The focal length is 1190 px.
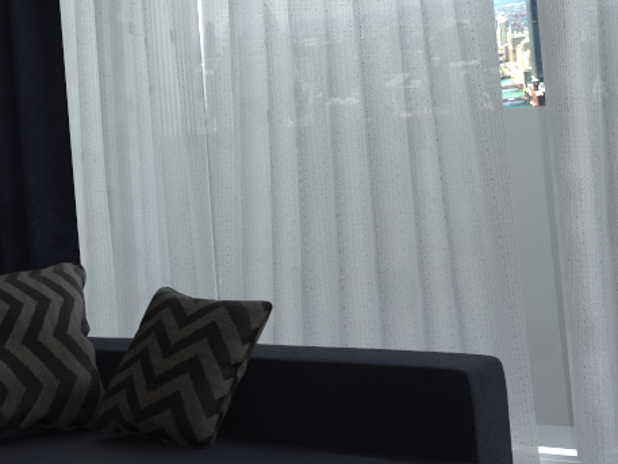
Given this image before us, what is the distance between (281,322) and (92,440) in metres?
0.87

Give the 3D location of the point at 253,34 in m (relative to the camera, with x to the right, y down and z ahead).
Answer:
(-0.18, -0.64, 3.86)

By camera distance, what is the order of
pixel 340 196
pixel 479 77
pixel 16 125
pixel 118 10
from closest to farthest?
pixel 479 77
pixel 340 196
pixel 118 10
pixel 16 125

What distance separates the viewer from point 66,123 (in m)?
4.31

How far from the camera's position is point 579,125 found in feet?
10.4

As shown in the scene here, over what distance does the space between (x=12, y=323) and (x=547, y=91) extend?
5.21ft

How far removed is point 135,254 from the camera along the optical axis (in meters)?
4.28

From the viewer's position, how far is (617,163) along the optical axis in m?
3.07

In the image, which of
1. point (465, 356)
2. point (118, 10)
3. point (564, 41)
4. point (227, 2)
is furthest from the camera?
point (118, 10)

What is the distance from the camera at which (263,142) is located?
3.90m

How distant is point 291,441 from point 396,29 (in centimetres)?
125

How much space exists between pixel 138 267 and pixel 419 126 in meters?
1.27

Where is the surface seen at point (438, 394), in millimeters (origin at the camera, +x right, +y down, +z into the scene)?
(297, 364, 2807)

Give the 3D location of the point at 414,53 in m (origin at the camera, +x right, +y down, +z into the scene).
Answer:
(0.31, -0.52, 3.50)

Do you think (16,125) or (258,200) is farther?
(16,125)

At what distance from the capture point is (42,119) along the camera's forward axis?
439 cm

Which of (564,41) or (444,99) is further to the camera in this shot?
(444,99)

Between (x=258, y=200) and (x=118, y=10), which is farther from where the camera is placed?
(x=118, y=10)

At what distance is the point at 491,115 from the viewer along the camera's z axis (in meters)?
3.37

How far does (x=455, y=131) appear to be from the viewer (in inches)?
136

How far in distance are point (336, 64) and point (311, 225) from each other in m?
0.51

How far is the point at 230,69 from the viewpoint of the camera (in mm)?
3959

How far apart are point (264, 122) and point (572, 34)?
1152 millimetres
